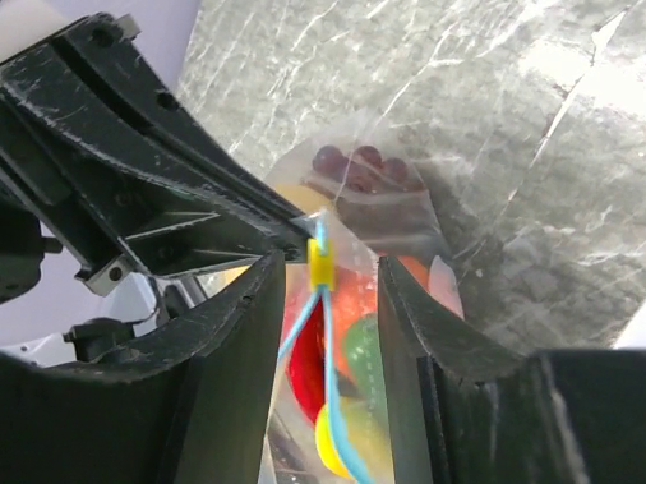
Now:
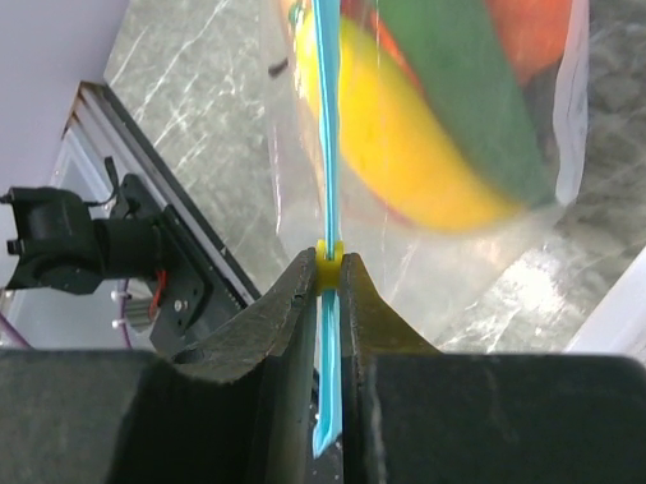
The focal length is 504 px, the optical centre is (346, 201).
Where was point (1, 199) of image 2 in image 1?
[66, 338]
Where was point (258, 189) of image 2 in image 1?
hidden
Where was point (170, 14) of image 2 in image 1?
hidden
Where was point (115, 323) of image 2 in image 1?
hidden
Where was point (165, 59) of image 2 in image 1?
hidden
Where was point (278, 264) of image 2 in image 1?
hidden
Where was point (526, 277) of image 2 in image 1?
hidden
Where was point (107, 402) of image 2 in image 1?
on the gripper
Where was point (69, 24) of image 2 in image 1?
hidden
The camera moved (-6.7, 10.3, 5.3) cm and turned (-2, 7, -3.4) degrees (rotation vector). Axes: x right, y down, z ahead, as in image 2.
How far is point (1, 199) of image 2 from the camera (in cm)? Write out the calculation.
Same point in image 1: (66, 338)
Lens distortion: small
Corrected for the turn = (66, 338) rotated by (2, -7, 3.4) degrees = (-26, 310)
Parallax in y = 310 - 199 = 111 px
Pixels from centre = 310 - 201 = 109 px
Depth = (focal length × move down - pixels from centre × move ahead) / parallax = (504 × 10.3 - 109 × 5.3) / 111 = (5191.2 - 577.7) / 111 = 4613.5 / 111 = 41.6 cm
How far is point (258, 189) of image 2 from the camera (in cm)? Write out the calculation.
Same point in image 1: hidden, so can't triangulate
Estimated depth ≈ 44.4 cm
